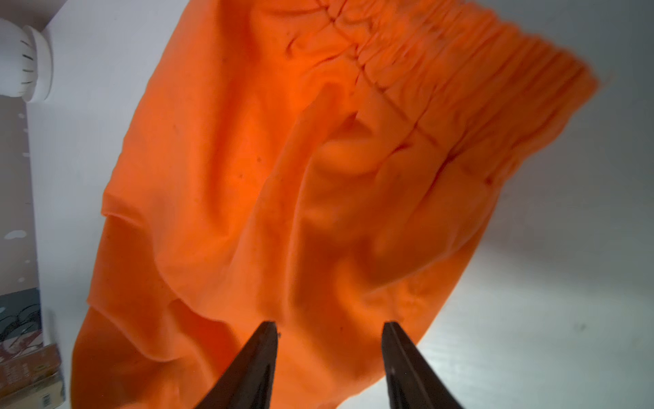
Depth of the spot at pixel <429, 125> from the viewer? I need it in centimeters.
11.6 centimeters
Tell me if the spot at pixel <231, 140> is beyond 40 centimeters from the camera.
no
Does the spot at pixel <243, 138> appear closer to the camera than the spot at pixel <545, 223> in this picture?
no
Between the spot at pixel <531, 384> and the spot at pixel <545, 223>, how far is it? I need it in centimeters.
7.6 centimeters
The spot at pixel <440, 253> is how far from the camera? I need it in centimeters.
11.4 centimeters
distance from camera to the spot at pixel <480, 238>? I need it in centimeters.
12.0 centimeters
